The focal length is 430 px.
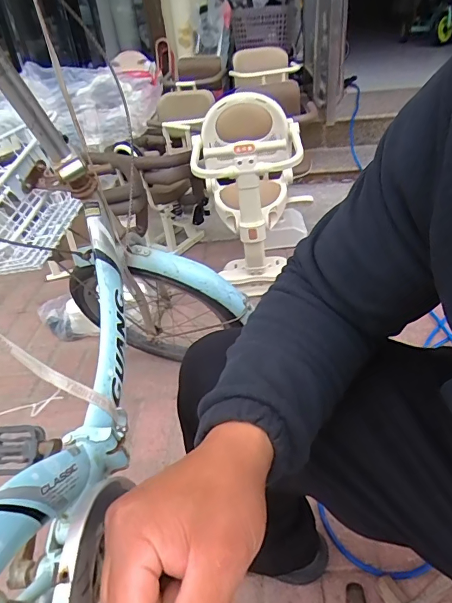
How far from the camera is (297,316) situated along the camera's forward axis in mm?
377

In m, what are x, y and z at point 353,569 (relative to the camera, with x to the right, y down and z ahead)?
(0.216, 0.453, 0.729)

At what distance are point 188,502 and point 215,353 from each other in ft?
0.83

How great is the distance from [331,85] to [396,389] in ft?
5.57

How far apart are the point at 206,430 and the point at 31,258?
562 millimetres

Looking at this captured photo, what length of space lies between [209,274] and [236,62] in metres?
1.20

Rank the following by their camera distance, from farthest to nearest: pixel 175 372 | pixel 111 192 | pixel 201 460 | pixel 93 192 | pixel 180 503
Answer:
pixel 175 372 → pixel 111 192 → pixel 93 192 → pixel 201 460 → pixel 180 503

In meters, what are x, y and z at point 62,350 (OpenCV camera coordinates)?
(-0.465, 0.140, 1.224)

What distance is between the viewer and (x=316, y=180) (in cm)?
183.8

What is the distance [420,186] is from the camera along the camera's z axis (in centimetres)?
27.6

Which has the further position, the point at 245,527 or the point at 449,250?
the point at 449,250

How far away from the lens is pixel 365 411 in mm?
459

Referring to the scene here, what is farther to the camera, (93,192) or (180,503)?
(93,192)

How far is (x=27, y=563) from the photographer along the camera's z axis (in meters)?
0.51

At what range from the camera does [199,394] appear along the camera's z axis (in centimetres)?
45.5

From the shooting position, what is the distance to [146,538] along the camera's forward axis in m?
0.22

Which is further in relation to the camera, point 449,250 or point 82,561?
point 82,561

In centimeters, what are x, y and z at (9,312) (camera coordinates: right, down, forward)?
(-70.1, 3.4, 139.8)

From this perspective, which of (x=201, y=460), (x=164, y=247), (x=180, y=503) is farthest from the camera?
(x=164, y=247)

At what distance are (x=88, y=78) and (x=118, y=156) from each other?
1.848 feet

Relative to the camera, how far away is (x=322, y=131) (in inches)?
71.67

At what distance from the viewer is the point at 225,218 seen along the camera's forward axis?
123.1 cm

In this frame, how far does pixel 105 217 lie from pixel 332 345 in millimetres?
475
